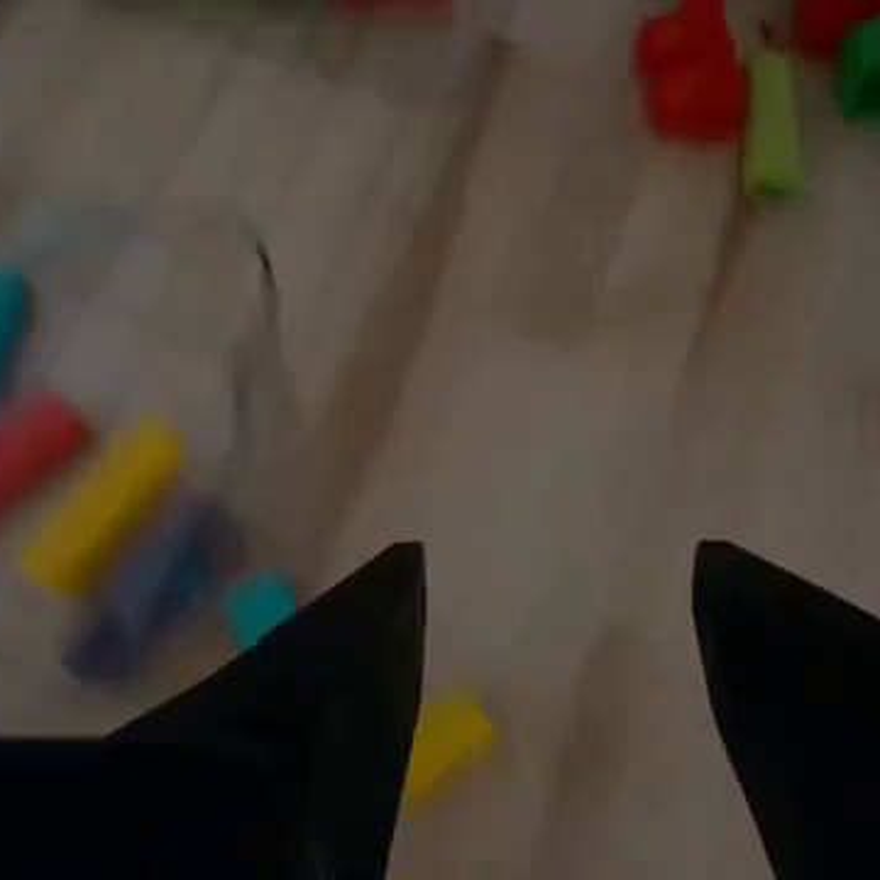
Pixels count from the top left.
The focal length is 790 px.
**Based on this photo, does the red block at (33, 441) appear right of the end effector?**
no

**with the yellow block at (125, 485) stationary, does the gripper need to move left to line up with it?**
yes

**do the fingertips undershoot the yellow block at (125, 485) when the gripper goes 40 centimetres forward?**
no

